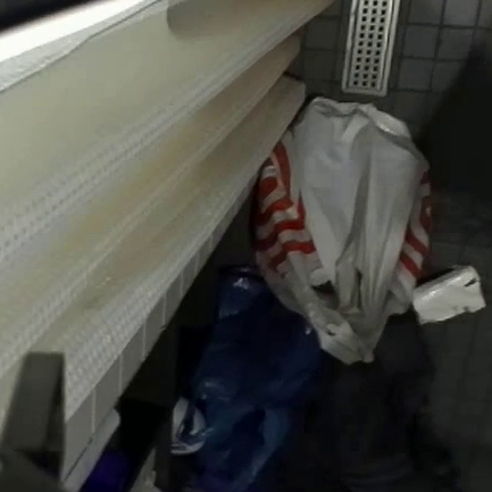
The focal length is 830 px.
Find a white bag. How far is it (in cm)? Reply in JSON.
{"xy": [340, 207], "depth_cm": 149.2}
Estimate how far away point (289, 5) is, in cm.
125.7
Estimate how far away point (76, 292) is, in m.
0.661
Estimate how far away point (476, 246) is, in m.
1.623
